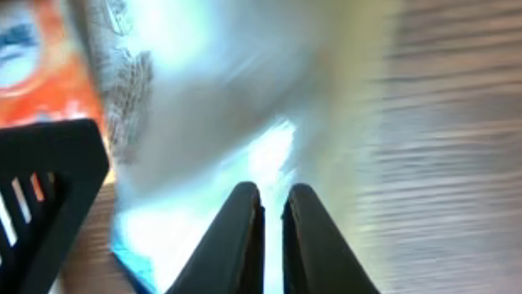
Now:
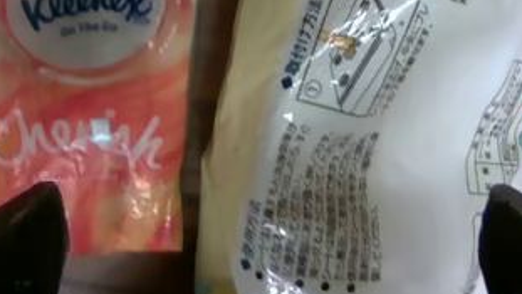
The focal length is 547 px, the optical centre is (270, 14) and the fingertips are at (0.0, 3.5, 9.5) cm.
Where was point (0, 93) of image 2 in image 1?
out of view
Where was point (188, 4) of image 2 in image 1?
[57, 20]
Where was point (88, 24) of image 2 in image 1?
[4, 57]
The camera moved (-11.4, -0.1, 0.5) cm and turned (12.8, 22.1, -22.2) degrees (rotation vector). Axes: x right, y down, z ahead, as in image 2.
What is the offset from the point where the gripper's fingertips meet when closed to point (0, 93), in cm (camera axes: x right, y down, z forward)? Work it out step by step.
In image 1: out of view, so can't triangulate
Depth ≈ 12.5 cm
Right of the camera = (x - centre x) · depth / focal length = (0 - 270) · 12.5 / 547 = -6.2 cm
Down from the camera = (y - centre y) · depth / focal length = (93 - 14) · 12.5 / 547 = 1.8 cm
From the fingertips = (right, down, depth) - fingertips = (-6.2, 1.8, 12.5) - (0.0, 3.5, 9.5) = (-6.2, -1.7, 3.0) cm
Would the fingertips close on that exact spot? no
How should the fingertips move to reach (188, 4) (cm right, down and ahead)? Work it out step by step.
In image 1: (57, 20)
Lens distortion: small
Without the rotation = (57, 20) rotated by (-12.8, -22.1, 22.2) degrees = (-254, 7)
Shift in x = -254 - 188 = -442 px
Pixels from centre = -254 - 270 = -524 px
Depth = (focal length · move right - pixels from centre · move ahead) / shift = (547 · (-11.4) - (-524) · 0.5) / (-442) = (-6235.8 - (-262)) / (-442) = -5973.8 / (-442) = 13.5 cm
Right of the camera = (x - centre x) · depth / focal length = (188 - 270) · 13.5 / 547 = -2.0 cm
Down from the camera = (y - centre y) · depth / focal length = (4 - 14) · 13.5 / 547 = -0.2 cm
From the fingertips = (right, down, depth) - fingertips = (-2.0, -0.2, 13.5) - (0.0, 3.5, 9.5) = (-2.0, -3.7, 4.0) cm
Would the fingertips close on that exact spot? no
